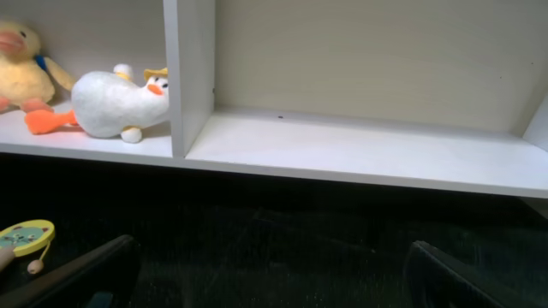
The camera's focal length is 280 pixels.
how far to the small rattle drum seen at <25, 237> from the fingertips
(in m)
0.316 meters

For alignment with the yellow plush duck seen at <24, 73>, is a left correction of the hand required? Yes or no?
yes

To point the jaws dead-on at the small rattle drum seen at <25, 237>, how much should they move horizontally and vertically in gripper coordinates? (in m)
left by 0.254 meters / down by 0.133 meters

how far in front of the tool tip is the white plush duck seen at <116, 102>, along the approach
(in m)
0.216 meters

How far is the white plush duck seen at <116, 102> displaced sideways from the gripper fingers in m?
left by 0.173 meters

